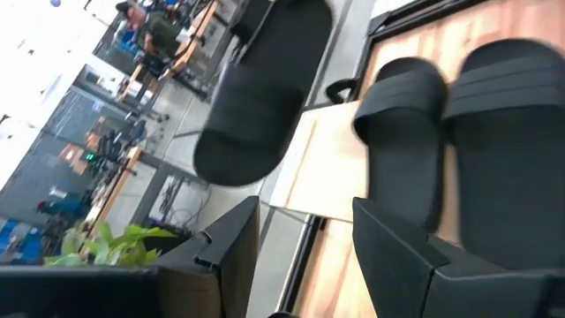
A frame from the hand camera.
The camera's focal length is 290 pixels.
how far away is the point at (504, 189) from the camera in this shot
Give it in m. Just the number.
0.237
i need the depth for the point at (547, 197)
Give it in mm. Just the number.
213
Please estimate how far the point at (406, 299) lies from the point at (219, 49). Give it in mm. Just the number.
3796
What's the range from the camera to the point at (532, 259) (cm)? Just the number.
20.3
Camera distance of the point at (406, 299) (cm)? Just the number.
6.8
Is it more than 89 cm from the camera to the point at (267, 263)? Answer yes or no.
yes
